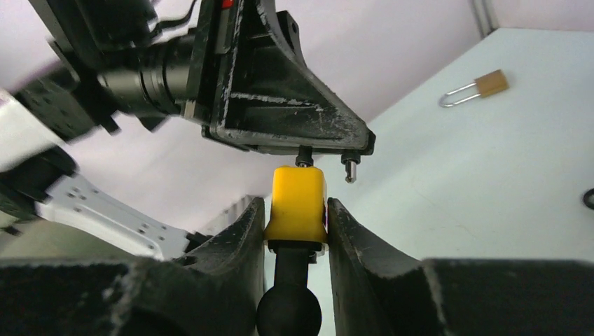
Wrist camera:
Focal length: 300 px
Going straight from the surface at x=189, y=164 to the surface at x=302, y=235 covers 68.2 centimetres.
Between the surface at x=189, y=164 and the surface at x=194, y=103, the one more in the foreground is the surface at x=194, y=103.
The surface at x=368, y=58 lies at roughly 70.8 centimetres from the camera.
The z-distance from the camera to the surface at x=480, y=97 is 54.5 centimetres.
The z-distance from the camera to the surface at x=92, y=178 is 71.4 centimetres.
